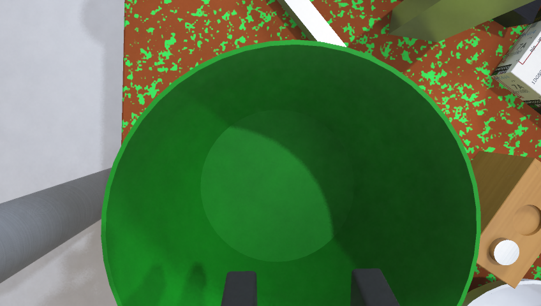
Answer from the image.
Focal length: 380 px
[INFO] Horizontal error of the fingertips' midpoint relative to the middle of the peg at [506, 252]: 0.187 m
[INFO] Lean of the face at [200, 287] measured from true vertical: 13 degrees
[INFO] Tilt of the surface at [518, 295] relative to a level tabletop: 41 degrees
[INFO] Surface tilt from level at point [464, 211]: 89 degrees
